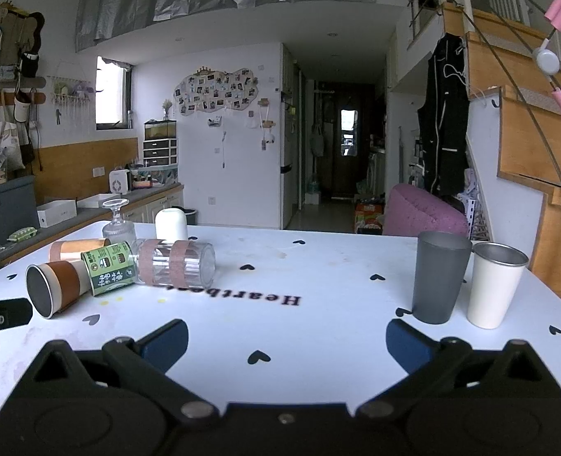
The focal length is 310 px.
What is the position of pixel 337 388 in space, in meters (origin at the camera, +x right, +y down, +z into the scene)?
(0.054, 0.153, 0.261)

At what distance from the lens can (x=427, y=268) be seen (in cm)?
34.2

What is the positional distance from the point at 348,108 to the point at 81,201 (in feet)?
12.394

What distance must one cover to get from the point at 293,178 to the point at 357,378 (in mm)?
3310

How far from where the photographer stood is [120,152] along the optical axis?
2812 mm

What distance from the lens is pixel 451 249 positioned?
31.8 cm

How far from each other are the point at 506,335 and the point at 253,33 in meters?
2.758

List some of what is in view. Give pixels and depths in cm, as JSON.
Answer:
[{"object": "pink chair", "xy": [423, 211], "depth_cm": 98.5}, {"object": "cream cup", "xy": [495, 283], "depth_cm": 30.3}, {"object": "grey cup", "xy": [439, 275], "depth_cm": 33.2}]

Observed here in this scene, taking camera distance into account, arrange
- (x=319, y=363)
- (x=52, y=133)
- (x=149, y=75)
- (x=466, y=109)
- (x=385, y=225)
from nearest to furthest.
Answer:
(x=319, y=363) → (x=466, y=109) → (x=385, y=225) → (x=52, y=133) → (x=149, y=75)

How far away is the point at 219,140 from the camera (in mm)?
2932

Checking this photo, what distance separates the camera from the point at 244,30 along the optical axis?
218.1 cm

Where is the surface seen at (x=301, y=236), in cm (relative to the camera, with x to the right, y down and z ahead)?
(4.8, 1.8, 70.9)

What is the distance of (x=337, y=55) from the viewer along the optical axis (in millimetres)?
2924

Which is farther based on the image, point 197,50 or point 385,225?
point 197,50

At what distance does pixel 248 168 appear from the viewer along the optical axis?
2.956 metres

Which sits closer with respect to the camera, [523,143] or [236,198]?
[523,143]

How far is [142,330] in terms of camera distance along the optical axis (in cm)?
34.7

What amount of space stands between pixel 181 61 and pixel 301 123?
170.9cm
